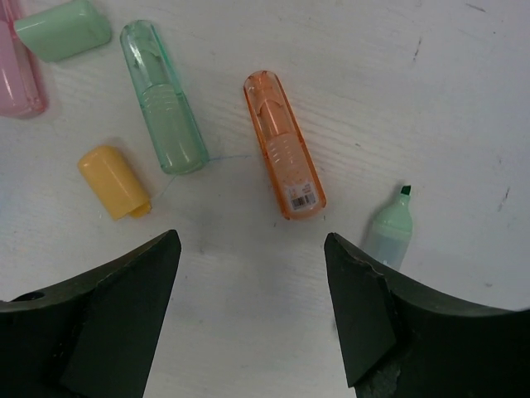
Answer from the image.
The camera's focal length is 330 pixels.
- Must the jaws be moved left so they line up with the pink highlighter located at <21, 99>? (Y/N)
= Y
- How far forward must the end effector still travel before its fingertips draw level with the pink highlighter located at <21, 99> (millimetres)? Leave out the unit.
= 73
